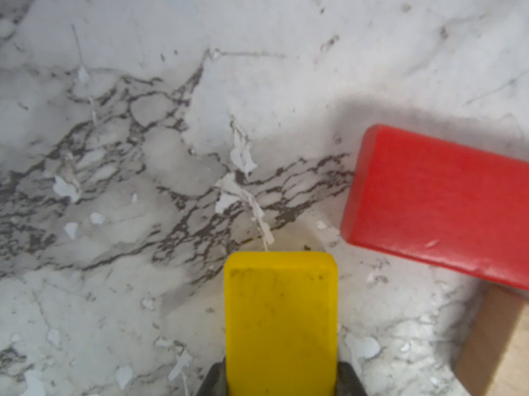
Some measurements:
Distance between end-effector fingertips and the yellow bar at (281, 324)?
25 millimetres
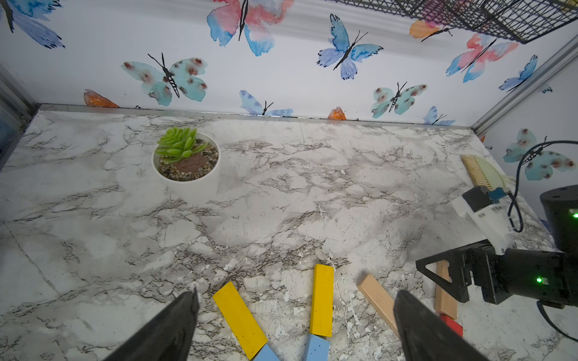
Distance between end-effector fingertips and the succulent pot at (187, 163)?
259 millimetres
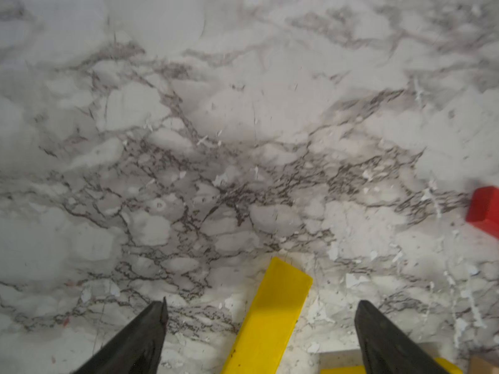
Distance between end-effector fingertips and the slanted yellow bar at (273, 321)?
51 millimetres
